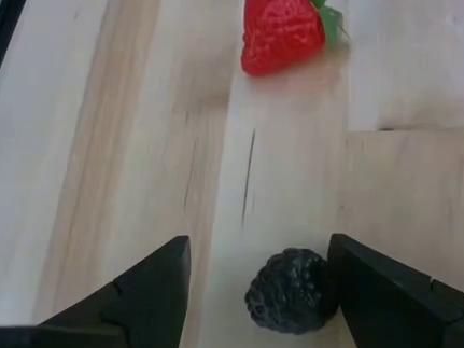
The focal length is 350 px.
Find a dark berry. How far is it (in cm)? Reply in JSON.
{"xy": [292, 290], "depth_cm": 9.7}
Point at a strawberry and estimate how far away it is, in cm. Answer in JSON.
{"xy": [283, 33], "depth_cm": 12.3}
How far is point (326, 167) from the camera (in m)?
0.123
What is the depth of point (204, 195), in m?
0.137
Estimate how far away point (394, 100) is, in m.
0.122
